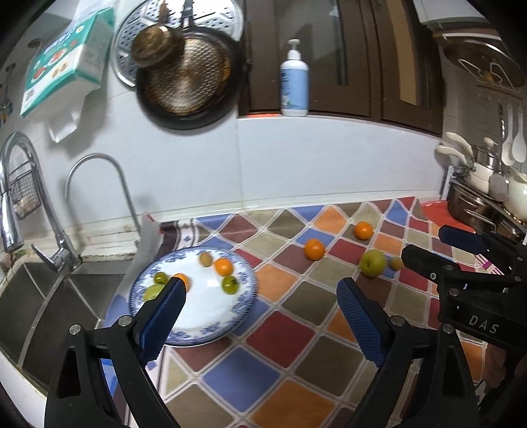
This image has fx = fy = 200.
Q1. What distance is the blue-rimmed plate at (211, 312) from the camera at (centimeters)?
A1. 27.3

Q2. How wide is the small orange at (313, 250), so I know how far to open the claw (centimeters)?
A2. 3.9

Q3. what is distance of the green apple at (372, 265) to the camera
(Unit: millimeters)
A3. 303

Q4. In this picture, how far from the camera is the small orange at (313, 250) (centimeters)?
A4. 35.5

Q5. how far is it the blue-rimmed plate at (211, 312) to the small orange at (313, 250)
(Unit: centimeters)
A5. 20.5

